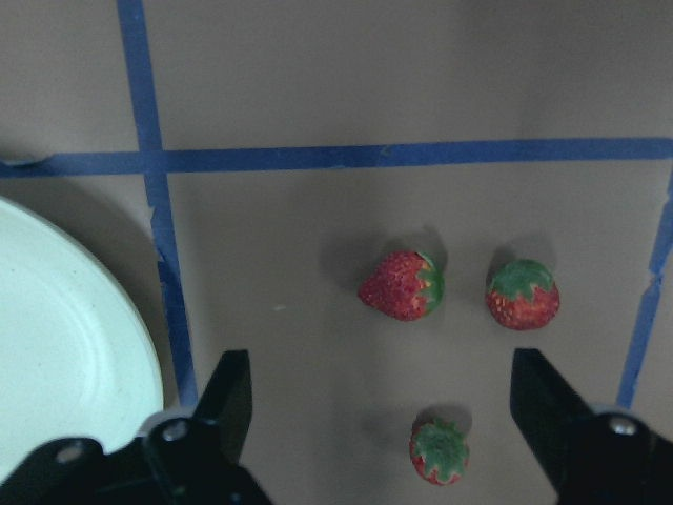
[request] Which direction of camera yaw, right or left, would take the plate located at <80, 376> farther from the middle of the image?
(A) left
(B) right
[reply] B
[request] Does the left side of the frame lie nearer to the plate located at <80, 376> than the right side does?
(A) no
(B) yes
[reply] B
